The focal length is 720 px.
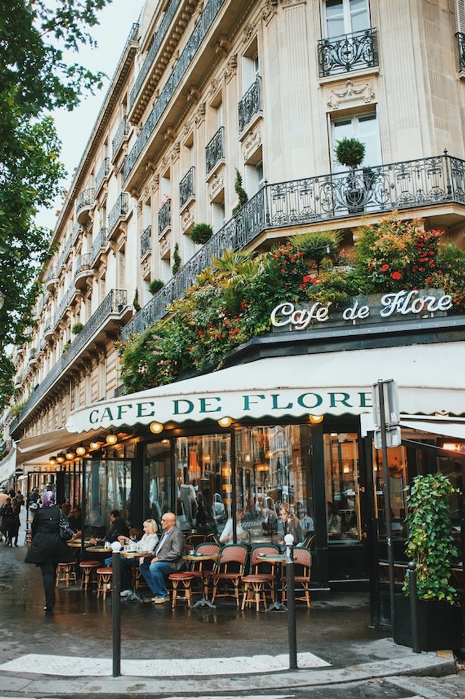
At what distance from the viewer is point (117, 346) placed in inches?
871

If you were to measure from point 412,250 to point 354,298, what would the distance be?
1.35m

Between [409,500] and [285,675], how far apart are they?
93.4 inches

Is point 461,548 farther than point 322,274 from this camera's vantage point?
No

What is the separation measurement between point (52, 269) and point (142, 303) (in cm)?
2626

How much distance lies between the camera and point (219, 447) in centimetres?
1323

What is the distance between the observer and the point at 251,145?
1669 centimetres

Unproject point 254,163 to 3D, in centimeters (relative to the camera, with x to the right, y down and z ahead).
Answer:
(53, -444, 1712)

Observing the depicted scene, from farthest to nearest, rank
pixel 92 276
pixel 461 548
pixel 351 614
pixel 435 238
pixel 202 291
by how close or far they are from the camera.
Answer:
pixel 92 276, pixel 202 291, pixel 435 238, pixel 351 614, pixel 461 548

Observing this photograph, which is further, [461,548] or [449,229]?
[449,229]

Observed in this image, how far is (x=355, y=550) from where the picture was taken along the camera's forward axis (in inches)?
486

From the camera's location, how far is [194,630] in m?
8.91

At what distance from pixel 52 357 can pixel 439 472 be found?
42.9m

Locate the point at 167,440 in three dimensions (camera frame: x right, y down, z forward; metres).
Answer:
(-1.30, 1.84, 14.43)

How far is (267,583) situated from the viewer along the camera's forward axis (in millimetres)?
11164

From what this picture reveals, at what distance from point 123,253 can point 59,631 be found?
74.4 ft

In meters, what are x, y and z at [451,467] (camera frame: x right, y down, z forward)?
(2.56, 1.39, 8.40)

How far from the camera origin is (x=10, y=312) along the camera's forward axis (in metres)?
22.5

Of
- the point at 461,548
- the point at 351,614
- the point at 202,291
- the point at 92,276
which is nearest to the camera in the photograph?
the point at 461,548

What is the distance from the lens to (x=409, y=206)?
1340 cm

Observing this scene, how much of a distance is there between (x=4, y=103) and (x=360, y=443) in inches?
349

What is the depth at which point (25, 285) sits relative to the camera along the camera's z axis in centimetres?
2288

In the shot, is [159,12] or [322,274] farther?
[159,12]
